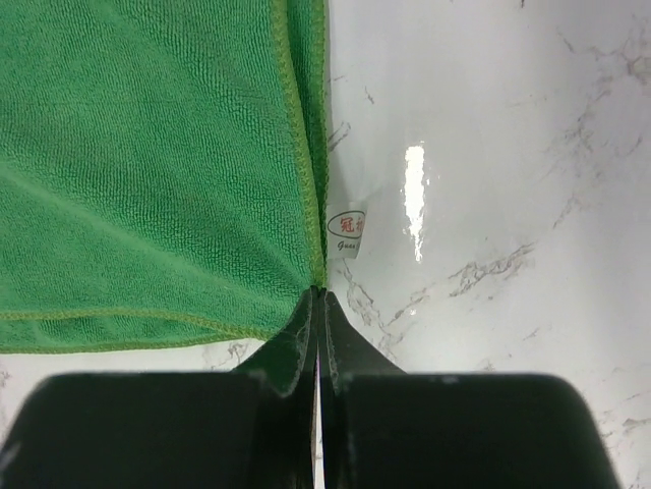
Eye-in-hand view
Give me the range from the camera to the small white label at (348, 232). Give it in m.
Approximately 0.173m.
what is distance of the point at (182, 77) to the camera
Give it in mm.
Approximately 150mm.
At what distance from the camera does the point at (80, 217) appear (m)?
Approximately 0.171m.
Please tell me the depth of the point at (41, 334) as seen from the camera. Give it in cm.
Approximately 19.9cm.
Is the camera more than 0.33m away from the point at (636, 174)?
No.
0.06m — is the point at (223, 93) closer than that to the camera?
No.
